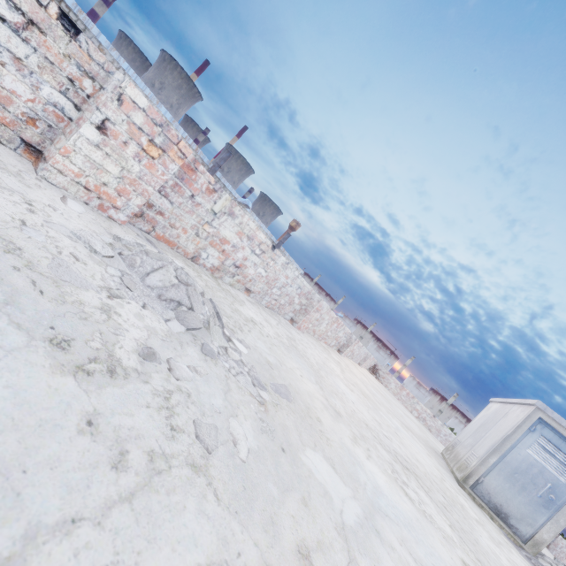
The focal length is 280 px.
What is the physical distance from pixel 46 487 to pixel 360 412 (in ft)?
12.3

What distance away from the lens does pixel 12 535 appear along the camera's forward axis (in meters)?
0.45

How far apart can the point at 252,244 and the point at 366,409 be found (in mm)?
3021

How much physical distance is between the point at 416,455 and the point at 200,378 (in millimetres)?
4809

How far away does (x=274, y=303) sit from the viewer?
4895 mm

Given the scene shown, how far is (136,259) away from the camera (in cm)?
170

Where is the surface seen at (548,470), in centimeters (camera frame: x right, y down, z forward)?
(495, 348, 527)

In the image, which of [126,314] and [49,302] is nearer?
[49,302]

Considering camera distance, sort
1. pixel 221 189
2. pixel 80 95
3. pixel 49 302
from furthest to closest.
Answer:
1. pixel 221 189
2. pixel 80 95
3. pixel 49 302

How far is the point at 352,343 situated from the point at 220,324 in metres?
8.13

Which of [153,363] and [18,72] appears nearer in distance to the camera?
[153,363]

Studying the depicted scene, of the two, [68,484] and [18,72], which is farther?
[18,72]

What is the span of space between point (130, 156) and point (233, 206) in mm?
1197

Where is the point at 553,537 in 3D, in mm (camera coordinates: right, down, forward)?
(4729, 4450, 4953)

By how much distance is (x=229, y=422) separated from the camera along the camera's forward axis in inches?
46.3

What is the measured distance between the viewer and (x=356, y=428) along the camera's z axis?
2.85 m

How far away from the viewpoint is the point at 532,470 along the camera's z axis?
535cm

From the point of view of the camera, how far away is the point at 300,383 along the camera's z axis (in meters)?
2.56

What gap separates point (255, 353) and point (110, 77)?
2.09m

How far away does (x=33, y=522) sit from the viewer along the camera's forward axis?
1.58ft

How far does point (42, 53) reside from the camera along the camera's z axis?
5.10 feet

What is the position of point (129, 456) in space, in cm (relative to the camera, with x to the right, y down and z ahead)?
(-39, 44, 71)

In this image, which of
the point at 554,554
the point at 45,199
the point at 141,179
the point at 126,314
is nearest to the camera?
the point at 126,314
